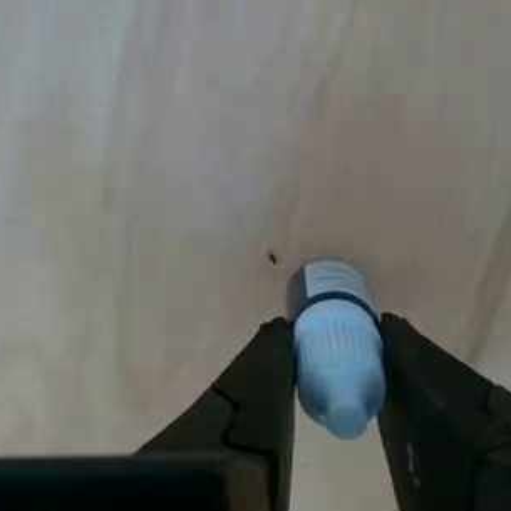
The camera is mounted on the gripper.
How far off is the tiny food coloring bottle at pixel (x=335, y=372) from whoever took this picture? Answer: 3.3 in.
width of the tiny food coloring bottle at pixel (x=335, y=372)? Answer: 0.6 in.
